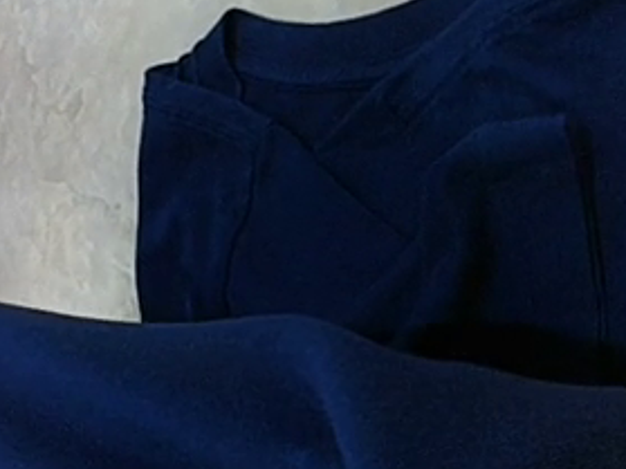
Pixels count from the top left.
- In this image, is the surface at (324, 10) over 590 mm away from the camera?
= No.
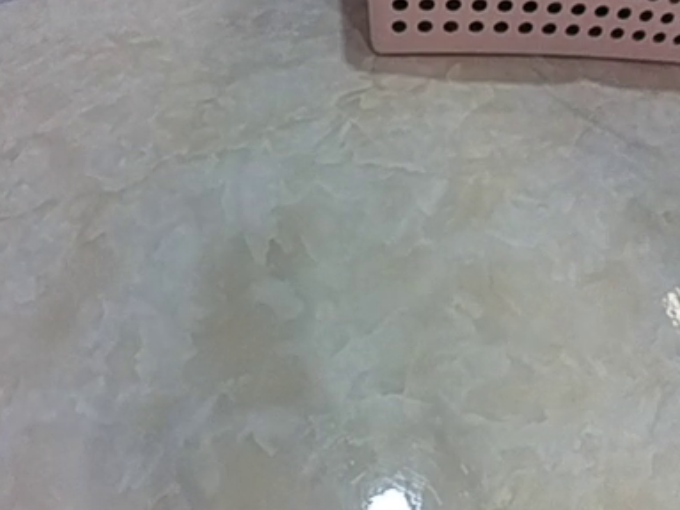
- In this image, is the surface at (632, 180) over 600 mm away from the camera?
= No.
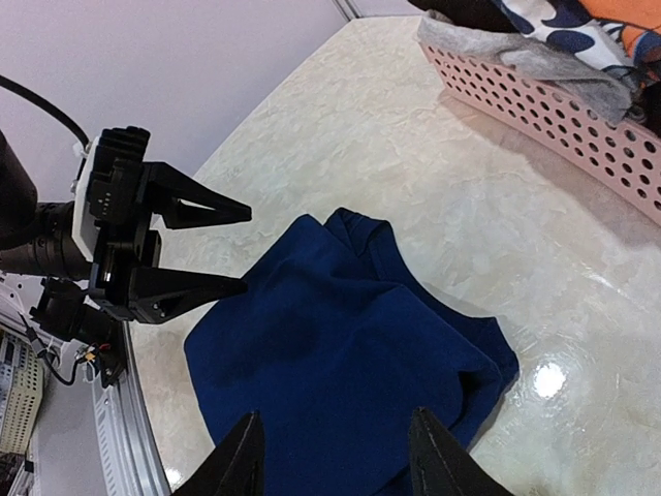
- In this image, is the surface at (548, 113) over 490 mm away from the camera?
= No.
